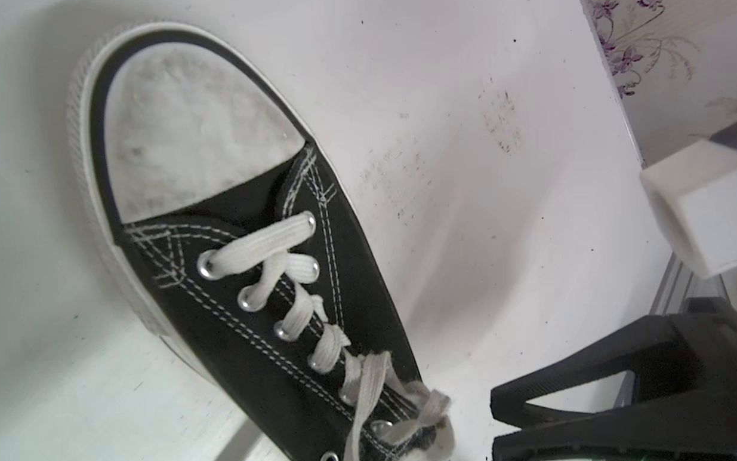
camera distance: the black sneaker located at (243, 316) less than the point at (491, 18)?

yes

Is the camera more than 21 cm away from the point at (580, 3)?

yes

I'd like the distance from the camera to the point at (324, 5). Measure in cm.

Approximately 20.7 cm.

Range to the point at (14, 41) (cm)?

Roughly 13.6 cm from the viewpoint.

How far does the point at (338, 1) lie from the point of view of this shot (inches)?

Roughly 8.3 in.

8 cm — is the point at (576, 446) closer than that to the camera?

no

